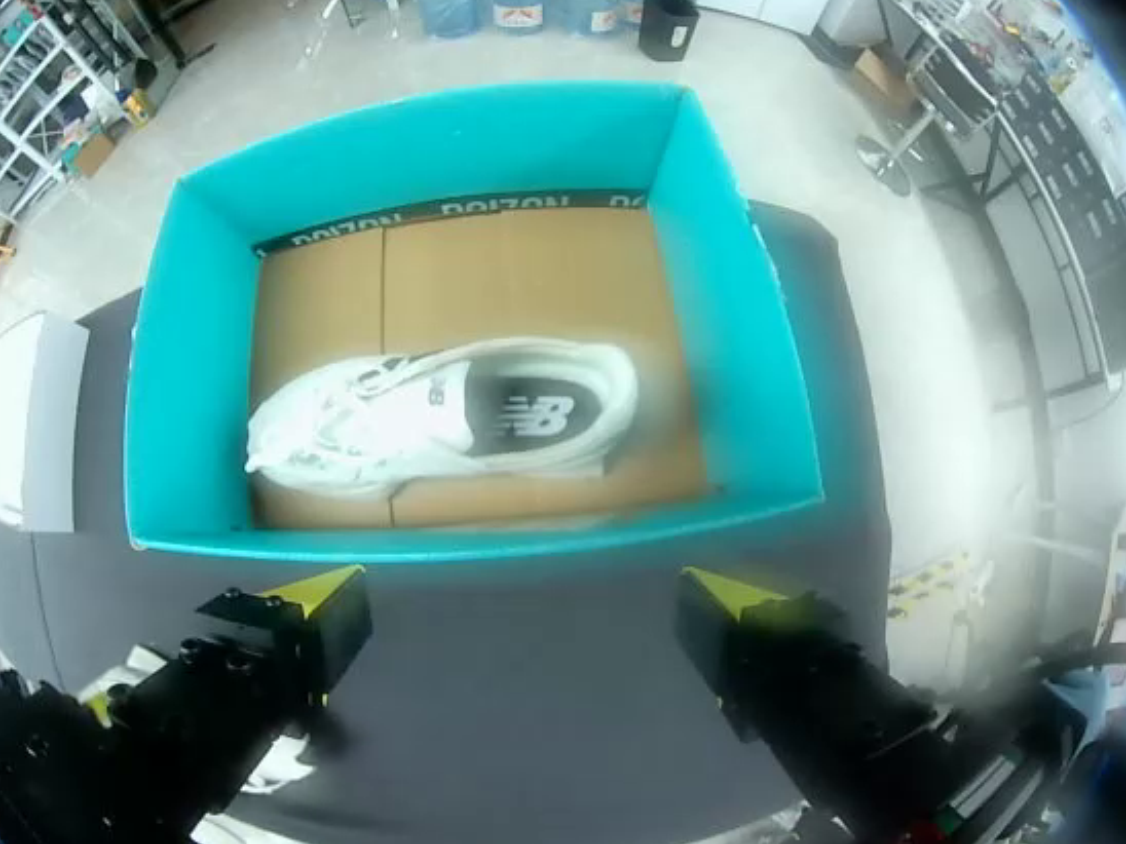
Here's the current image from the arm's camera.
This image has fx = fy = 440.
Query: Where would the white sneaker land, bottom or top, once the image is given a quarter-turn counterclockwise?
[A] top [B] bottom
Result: [B]
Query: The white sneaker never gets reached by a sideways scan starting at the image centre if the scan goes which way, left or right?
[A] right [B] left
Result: [A]
